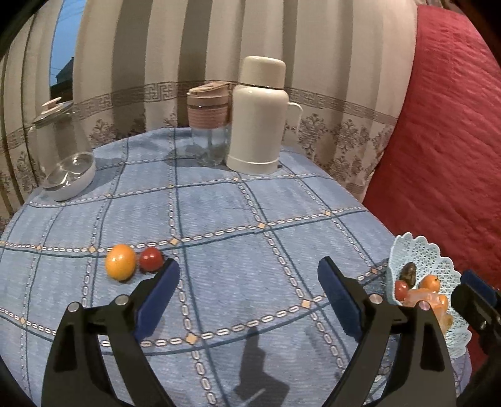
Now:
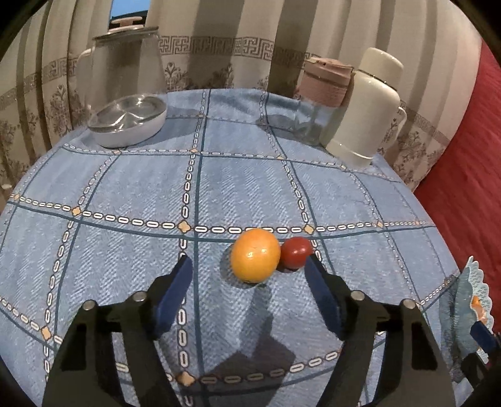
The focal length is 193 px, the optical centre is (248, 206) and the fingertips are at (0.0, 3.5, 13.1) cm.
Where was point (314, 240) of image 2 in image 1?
[176, 249]
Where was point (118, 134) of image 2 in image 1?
[63, 190]
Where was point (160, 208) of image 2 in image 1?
[81, 240]
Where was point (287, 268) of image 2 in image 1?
[147, 271]
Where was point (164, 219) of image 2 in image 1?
[82, 246]
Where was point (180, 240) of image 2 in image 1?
[89, 258]
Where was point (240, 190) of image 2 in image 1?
[127, 219]
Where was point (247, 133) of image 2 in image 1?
[152, 170]
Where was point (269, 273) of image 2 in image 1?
[129, 274]
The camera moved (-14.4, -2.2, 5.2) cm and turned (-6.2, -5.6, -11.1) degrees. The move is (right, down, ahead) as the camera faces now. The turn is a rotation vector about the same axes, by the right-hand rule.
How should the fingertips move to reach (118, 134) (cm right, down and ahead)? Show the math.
Same point in image 1: (63, 190)
Lens distortion: too large to triangulate
Estimated depth ≈ 22.8 cm
Right of the camera ≈ -19.6 cm
Down from the camera ≈ -10.9 cm
Offset = (right, down, depth) − fingertips = (-19.6, -10.9, 22.8) − (0.0, 3.5, 13.1) = (-19.6, -14.4, 9.7) cm
Between the fingers? no
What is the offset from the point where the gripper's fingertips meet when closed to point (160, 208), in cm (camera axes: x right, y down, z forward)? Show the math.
Same point in image 1: (81, 240)
Lens distortion: too large to triangulate
Estimated depth ≈ 17.7 cm
Right of the camera ≈ -8.7 cm
Down from the camera ≈ 0.2 cm
Offset = (right, down, depth) − fingertips = (-8.7, 0.2, 17.7) − (0.0, 3.5, 13.1) = (-8.7, -3.3, 4.6) cm
Between the fingers? no
